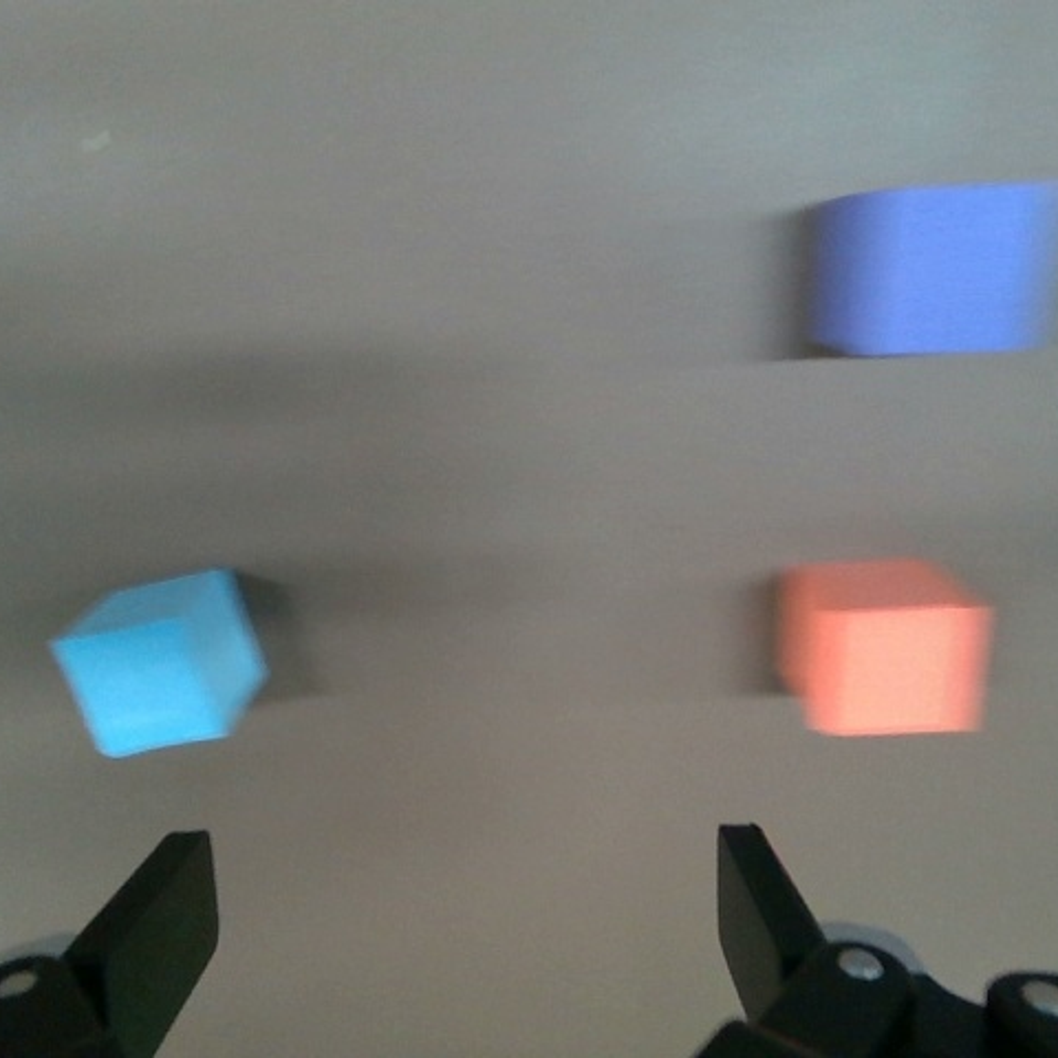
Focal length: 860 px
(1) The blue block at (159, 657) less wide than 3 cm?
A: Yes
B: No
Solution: B
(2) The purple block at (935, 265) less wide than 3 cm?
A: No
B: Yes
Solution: A
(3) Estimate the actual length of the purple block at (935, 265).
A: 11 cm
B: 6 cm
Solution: A
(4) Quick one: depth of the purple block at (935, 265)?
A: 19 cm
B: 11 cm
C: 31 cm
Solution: C
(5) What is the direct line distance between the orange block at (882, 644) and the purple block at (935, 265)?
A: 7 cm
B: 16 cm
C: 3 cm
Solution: B
